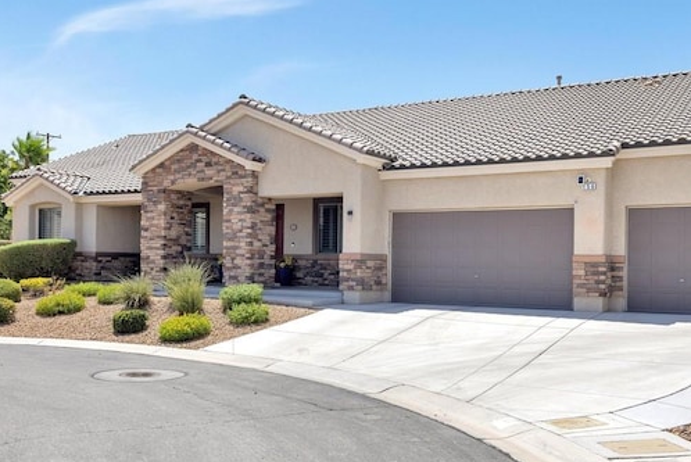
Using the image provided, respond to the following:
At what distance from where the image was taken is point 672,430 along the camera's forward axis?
28.9ft

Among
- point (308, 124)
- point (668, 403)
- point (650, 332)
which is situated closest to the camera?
point (668, 403)

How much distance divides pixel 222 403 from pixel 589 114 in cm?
1491

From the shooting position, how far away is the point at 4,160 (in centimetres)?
4774

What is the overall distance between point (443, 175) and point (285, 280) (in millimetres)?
6828

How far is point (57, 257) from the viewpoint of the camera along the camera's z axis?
27.0 metres

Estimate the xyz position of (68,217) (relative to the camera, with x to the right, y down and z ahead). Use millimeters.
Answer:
(-10182, -516, 28061)

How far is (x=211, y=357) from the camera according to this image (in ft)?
50.1

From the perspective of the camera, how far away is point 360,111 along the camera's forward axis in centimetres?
2825

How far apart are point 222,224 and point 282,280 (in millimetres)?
2823

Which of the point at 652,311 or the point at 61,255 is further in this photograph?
the point at 61,255

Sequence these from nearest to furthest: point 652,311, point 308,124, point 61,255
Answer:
point 652,311
point 308,124
point 61,255

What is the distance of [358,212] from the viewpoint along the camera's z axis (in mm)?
20258

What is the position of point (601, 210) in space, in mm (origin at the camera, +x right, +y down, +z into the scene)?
(5956, -486, 17627)

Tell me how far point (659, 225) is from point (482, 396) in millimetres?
8865

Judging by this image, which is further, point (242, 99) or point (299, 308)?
point (242, 99)

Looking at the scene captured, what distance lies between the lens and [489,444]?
857 cm

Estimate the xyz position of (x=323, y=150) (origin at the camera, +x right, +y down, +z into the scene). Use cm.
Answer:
(-60, -226, 2127)

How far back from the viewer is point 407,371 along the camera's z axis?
42.9 ft

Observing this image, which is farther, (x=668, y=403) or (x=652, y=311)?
(x=652, y=311)

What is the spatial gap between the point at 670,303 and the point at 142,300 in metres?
12.9

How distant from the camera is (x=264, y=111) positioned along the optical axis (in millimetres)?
22361

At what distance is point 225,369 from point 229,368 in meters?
0.22
